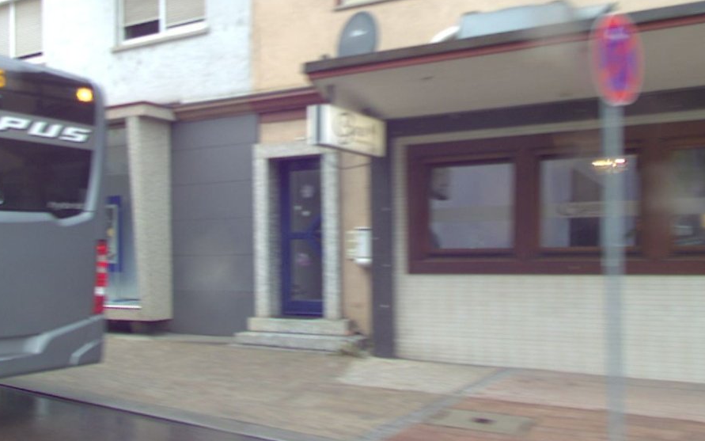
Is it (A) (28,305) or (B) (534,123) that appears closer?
(A) (28,305)

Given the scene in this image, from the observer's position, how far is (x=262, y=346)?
32.7 ft

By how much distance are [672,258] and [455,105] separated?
2652mm

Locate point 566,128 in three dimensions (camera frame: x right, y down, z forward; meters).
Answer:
(2.20, -0.92, 8.35)

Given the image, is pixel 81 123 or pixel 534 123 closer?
pixel 81 123

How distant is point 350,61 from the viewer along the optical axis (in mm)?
7877

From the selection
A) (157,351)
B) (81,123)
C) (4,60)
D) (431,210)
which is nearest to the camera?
(4,60)

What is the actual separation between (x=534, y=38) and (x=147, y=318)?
663 centimetres

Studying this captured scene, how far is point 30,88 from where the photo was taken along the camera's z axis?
6534 millimetres

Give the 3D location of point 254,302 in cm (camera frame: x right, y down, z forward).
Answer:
(-136, 109, 1070)

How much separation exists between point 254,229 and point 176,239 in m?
1.38

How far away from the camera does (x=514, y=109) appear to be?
8.56m

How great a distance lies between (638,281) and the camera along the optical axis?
8016 mm

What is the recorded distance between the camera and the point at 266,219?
1061cm

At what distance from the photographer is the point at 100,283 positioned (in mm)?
7218

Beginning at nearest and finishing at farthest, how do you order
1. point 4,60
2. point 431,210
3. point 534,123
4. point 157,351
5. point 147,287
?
point 4,60 < point 534,123 < point 431,210 < point 157,351 < point 147,287

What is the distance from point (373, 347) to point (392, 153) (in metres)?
2.28

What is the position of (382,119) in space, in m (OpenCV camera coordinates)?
(0.33, -1.13, 9.16)

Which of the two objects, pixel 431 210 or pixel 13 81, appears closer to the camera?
pixel 13 81

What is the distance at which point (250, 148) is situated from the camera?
1081 centimetres

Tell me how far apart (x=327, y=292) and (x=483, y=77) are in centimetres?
356

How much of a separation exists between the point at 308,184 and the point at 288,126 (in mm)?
810

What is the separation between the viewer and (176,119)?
37.4 feet
